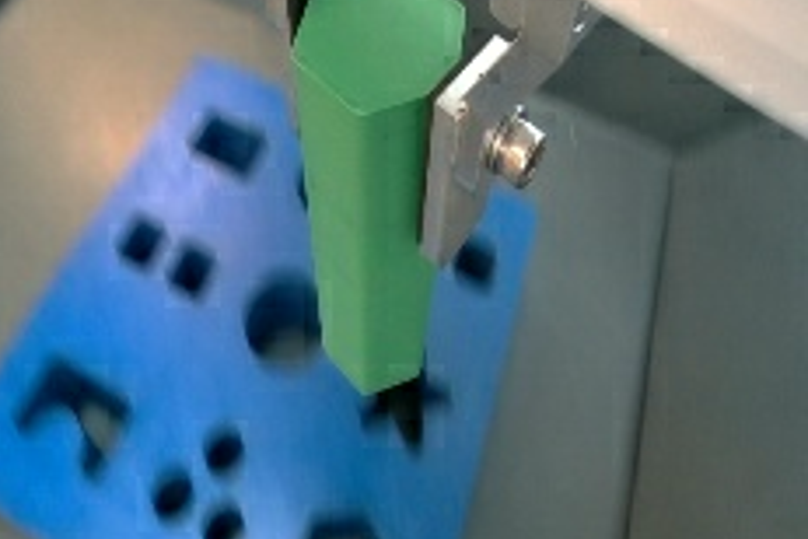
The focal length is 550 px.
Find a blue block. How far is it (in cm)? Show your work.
Location: (169, 421)
Edges: (75, 251), (468, 500)
Span in pixels = √((468 − 75)² + (500 − 251)²) = 465 px
Physical span ≈ 22.4 cm
Distance from the camera = focal length × physical span / span in pixels = 550 × 22.4 / 465 = 26.5 cm
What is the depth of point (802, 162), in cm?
30.3
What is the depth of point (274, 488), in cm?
24.6
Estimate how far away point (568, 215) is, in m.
0.373
